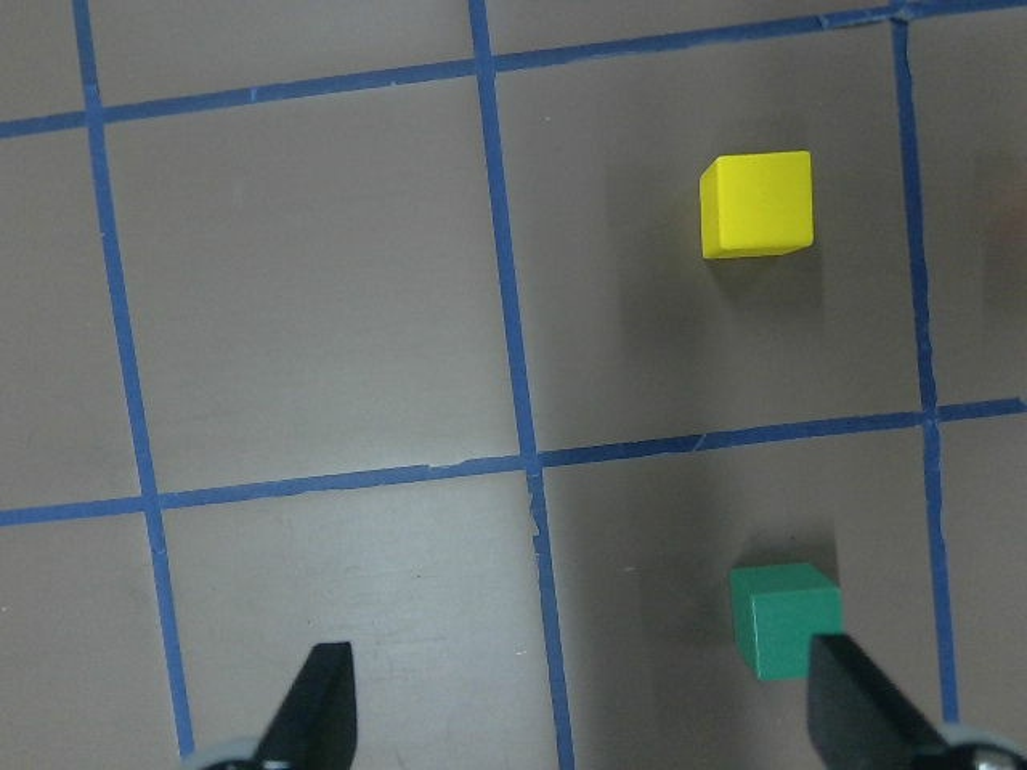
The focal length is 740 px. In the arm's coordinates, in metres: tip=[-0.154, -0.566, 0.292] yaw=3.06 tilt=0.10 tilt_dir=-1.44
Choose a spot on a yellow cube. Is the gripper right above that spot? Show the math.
Yellow cube: pixel (758, 196)
Spot straight below the gripper: (552, 473)
Gap right in the picture: about 0.110 m
Gap up in the picture: about 0.153 m
Picture right, in the arm's axes = (cos(yaw), sin(yaw)) = (cos(3.06), sin(3.06)) = (-0.997, 0.082)
Picture up, in the arm's axes = (-sin(yaw), cos(yaw)) = (-0.082, -0.997)
Move = gap right * picture right + gap up * picture up = 0.110 * (-0.997, 0.082) + 0.153 * (-0.082, -0.997) = (-0.122, -0.144) m
Target = tip + move = (-0.154, -0.566) + (-0.122, -0.144) = (-0.276, -0.710) m
Distance to move = sqrt((-0.122)^2 + (-0.144)^2) = 0.189 m
Lined up (within 0.02 m)? 0.189 >= 0.02, so no
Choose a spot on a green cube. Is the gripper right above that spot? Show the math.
Green cube: pixel (782, 602)
Spot straight below the gripper: (552, 473)
Gap right in the picture: about 0.124 m
Gap up in the picture: about -0.066 m
Picture right, in the arm's axes = (cos(yaw), sin(yaw)) = (cos(3.06), sin(3.06)) = (-0.997, 0.082)
Picture up, in the arm's axes = (-sin(yaw), cos(yaw)) = (-0.082, -0.997)
Move = gap right * picture right + gap up * picture up = 0.124 * (-0.997, 0.082) + (-0.066) * (-0.082, -0.997) = (-0.118, 0.076) m
Target = tip + move = (-0.154, -0.566) + (-0.118, 0.076) = (-0.272, -0.490) m
Distance to move = sqrt((-0.118)^2 + 0.076^2) = 0.140 m
Lined up (within 0.02 m)? 0.140 >= 0.02, so no
